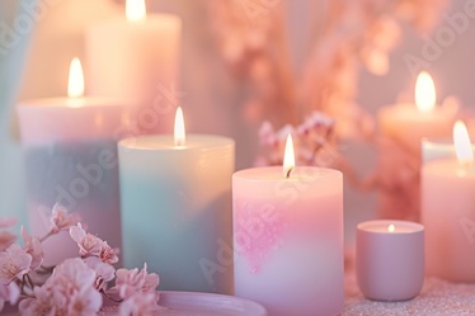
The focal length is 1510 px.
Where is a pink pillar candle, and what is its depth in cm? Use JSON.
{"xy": [466, 216], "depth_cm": 107.2}
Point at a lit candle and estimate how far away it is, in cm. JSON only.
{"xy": [73, 163], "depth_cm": 104.1}
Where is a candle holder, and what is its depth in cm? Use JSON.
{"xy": [390, 259], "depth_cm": 101.8}
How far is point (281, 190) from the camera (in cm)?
96.2
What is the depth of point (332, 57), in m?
1.25
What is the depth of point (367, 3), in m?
1.24
